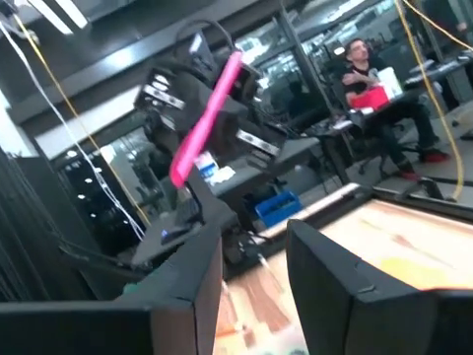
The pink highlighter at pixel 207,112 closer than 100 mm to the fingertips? No.
